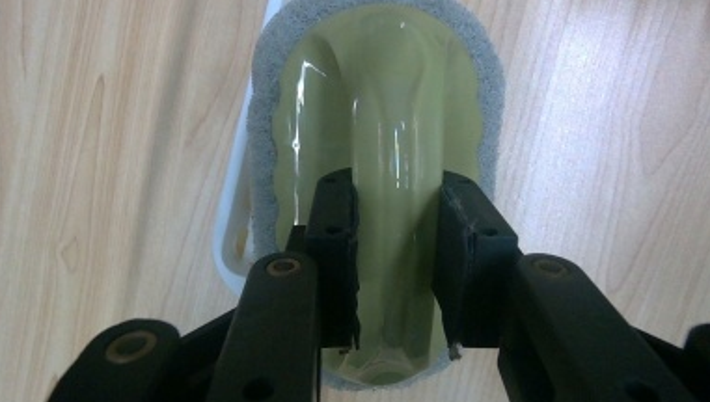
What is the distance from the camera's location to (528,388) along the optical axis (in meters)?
0.068

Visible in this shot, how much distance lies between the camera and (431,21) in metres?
0.104

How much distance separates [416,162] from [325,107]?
1.24 inches

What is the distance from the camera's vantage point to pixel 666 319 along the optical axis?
0.632 ft

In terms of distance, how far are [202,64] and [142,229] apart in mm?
97

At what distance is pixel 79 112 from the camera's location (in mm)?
221

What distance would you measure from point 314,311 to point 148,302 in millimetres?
203

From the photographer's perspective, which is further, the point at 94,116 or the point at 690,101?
the point at 94,116

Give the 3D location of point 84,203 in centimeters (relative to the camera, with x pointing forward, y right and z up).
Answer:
(22.7, -15.2, -0.2)

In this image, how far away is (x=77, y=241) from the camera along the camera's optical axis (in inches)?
9.06

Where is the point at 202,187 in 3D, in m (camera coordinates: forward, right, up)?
(0.216, -0.082, 0.008)

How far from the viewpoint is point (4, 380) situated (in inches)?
9.70

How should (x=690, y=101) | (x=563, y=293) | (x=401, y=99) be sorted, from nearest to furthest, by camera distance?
1. (x=563, y=293)
2. (x=401, y=99)
3. (x=690, y=101)

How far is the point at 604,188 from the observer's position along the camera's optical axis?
190 millimetres

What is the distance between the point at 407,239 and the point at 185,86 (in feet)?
0.558

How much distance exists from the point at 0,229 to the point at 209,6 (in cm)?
17.9

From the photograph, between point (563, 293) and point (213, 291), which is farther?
point (213, 291)

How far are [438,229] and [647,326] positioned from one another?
166mm

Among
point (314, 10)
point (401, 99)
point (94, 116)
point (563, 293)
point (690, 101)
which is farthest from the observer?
point (94, 116)

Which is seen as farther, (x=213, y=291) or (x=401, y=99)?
(x=213, y=291)

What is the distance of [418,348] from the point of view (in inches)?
3.86

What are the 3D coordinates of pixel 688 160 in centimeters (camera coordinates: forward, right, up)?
(18.4, 15.4, 1.9)

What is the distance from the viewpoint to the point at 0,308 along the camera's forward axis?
9.50 inches
